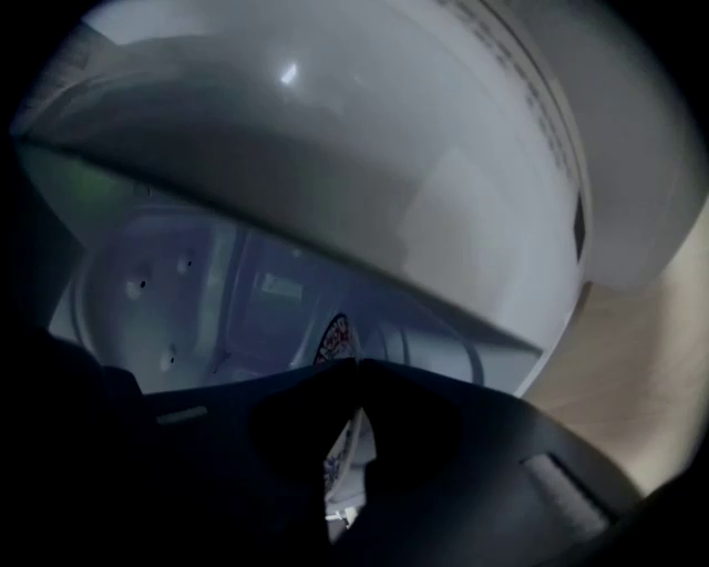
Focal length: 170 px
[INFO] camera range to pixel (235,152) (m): 0.14
